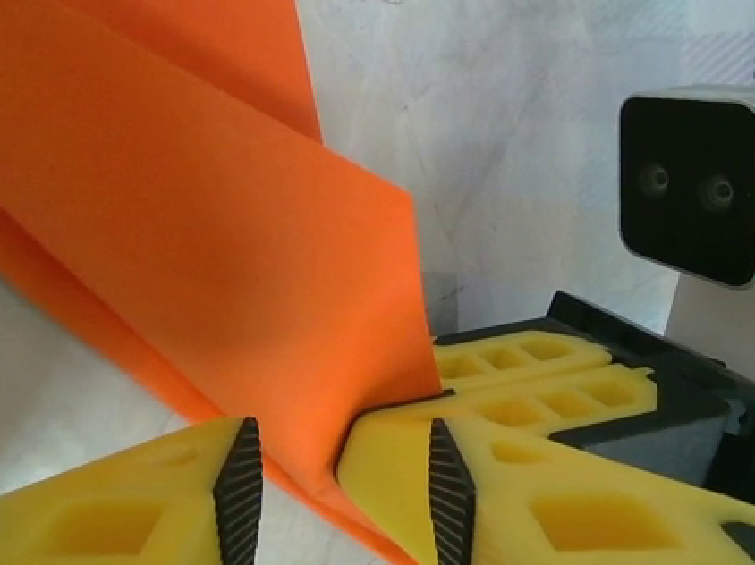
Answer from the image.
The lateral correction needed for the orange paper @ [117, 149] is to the left.
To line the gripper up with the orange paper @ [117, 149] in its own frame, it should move 0.031 meters left and 0.036 meters up.
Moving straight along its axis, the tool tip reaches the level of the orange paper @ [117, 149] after 0.020 meters.
